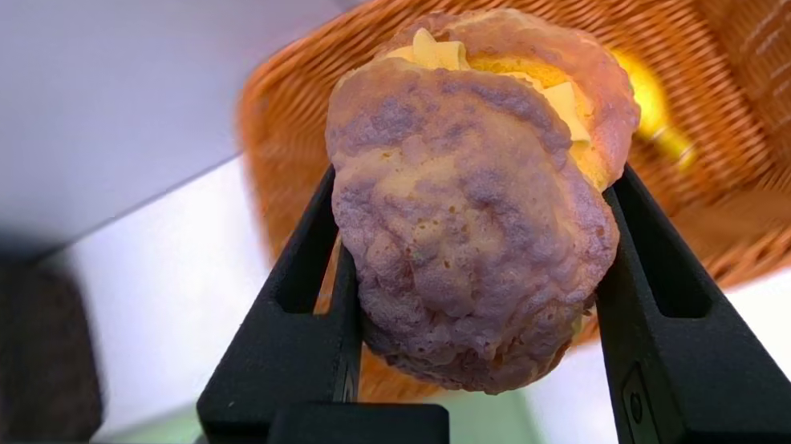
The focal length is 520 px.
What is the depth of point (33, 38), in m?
0.233
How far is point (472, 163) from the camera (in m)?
0.087
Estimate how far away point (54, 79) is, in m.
0.261
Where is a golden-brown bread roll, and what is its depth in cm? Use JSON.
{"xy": [477, 165], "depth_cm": 8.7}
